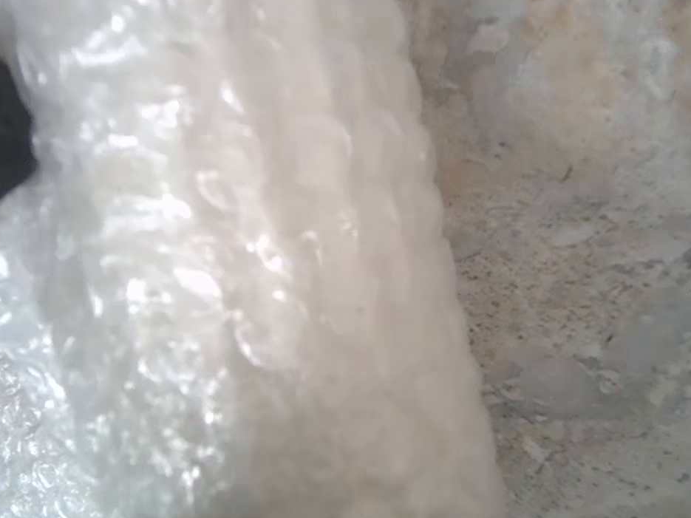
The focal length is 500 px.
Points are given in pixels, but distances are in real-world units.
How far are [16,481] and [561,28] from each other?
186mm

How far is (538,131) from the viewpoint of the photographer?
0.339 ft

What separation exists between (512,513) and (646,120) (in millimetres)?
87

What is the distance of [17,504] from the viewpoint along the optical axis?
0.155 metres

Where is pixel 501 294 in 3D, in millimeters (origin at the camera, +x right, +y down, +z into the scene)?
(35, 8, 109)

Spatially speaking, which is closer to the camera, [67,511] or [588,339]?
[588,339]

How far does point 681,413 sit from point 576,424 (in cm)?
2.1

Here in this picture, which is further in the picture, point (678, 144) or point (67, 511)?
point (67, 511)

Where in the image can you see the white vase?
[263, 233]

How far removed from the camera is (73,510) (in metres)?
0.150

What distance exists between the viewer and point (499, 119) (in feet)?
0.344

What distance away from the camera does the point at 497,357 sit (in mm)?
111

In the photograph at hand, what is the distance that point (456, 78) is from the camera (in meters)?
0.106

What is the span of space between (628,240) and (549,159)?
0.023m

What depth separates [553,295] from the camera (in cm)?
10.7

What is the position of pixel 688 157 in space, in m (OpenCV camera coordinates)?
(0.069, -0.019, 0.097)

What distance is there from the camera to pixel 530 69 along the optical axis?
10.2 centimetres
